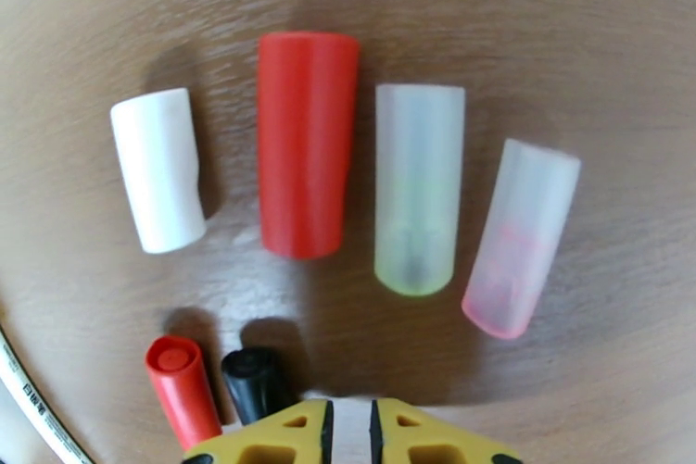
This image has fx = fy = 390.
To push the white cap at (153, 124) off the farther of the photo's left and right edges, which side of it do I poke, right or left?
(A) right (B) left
B
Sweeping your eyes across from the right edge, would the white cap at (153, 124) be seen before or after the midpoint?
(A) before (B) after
B
